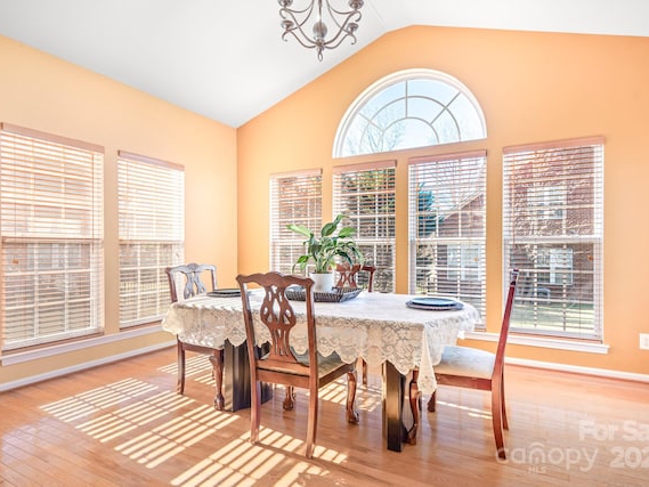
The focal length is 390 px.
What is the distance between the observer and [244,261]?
5393 millimetres

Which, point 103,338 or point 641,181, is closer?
point 641,181

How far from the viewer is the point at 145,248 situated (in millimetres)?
4301

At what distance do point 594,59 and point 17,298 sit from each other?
5.29 meters

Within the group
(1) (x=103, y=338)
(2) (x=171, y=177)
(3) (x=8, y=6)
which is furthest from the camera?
(2) (x=171, y=177)

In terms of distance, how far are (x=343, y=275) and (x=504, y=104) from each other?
7.47 feet

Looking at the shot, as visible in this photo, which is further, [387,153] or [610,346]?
[387,153]

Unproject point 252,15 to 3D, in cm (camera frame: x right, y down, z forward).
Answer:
(-66, -211, 363)

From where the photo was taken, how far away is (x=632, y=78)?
10.6 feet

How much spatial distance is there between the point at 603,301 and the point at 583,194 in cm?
95

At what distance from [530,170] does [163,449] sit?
12.1 ft

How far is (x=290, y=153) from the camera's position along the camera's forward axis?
503cm

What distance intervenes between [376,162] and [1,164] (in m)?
3.41

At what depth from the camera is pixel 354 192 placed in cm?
459

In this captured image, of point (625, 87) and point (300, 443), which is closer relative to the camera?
point (300, 443)

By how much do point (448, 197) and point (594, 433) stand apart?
2358mm

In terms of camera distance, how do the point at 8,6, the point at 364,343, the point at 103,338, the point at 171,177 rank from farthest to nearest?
the point at 171,177, the point at 103,338, the point at 8,6, the point at 364,343

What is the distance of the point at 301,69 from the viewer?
4.58 metres

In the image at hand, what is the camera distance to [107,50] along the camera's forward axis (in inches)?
140

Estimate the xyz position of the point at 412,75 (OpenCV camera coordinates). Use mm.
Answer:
(962, -1832, 4259)

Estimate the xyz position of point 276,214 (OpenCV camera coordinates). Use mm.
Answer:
(-630, -377, 5189)

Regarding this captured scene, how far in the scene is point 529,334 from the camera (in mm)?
3631

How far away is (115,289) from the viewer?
3.98m
